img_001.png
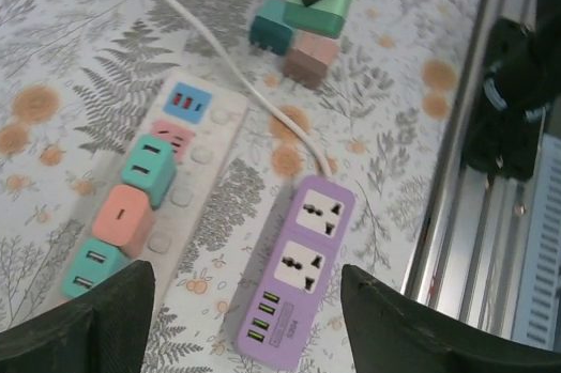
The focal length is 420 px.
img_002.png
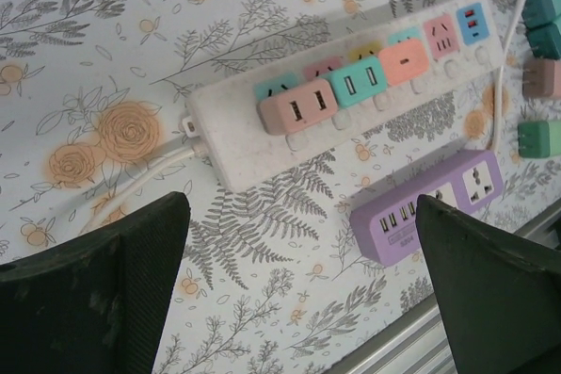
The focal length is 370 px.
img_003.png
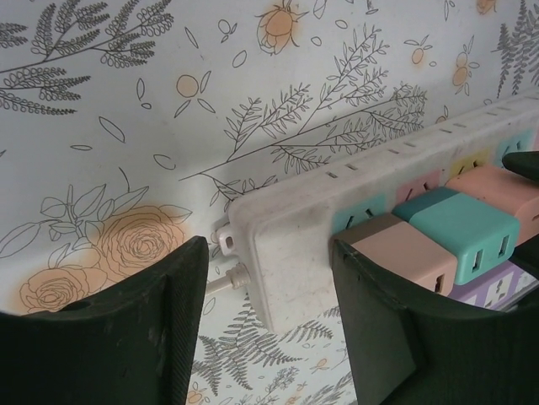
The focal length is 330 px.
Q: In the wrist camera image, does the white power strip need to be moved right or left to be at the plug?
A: right
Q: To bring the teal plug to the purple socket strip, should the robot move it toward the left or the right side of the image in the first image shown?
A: right
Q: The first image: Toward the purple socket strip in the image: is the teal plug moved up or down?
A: down
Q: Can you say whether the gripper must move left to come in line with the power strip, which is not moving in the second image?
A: yes
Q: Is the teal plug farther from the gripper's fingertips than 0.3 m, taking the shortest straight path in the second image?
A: yes
